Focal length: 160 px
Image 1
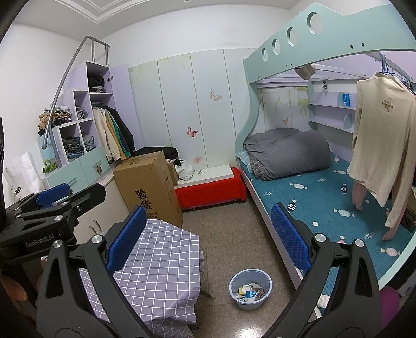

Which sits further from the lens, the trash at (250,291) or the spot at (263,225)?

Between the spot at (263,225) and the trash at (250,291), the object deeper in the scene is the spot at (263,225).

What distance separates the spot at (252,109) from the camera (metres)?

The distance between the lens and the spot at (252,109) is 1.83 m.

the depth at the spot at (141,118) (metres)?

The distance from the camera to the spot at (141,118) is 1.81 m.

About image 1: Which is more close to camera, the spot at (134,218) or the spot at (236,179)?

Of the spot at (134,218) and the spot at (236,179), the one in front from the camera's view is the spot at (134,218).

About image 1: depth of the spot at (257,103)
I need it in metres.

The camera sees the spot at (257,103) at a depth of 1.80 m.

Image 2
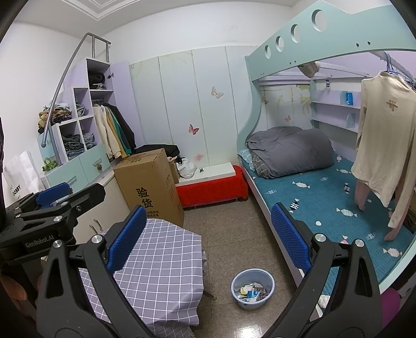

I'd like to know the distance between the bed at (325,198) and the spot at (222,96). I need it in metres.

The Euclidean distance from the bed at (325,198) to the spot at (222,96) measures 1.49 m.

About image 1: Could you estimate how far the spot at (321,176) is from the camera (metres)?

The depth of the spot at (321,176) is 1.24 m.

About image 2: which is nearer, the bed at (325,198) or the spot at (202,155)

Comparing how far the bed at (325,198) and the spot at (202,155) are from the camera, the nearer is the bed at (325,198).

